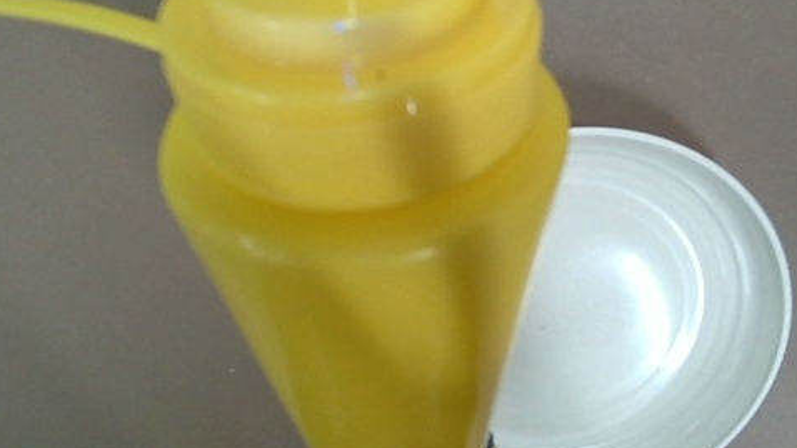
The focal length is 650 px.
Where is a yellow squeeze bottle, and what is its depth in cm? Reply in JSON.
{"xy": [362, 149], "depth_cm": 20.1}
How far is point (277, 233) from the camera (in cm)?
17.7
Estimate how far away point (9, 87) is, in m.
0.252
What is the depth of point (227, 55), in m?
0.200
